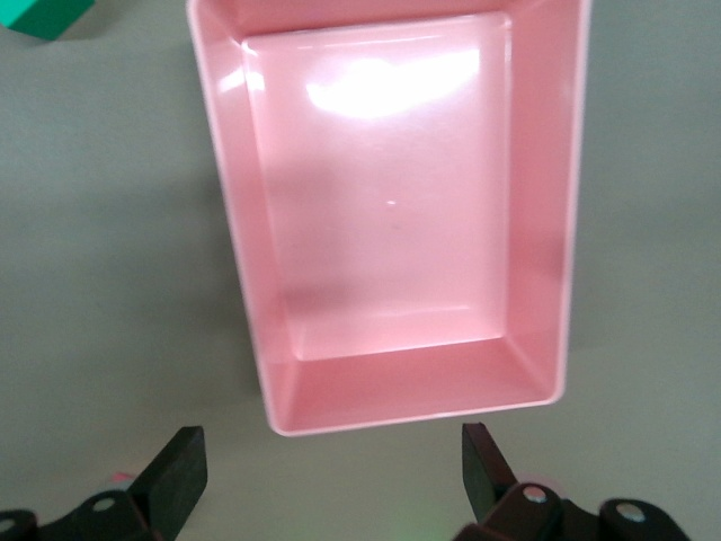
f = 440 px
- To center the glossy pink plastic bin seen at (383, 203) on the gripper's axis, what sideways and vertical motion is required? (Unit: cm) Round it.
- right 3 centimeters and up 9 centimeters
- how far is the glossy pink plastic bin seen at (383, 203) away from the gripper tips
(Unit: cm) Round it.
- 26 centimeters
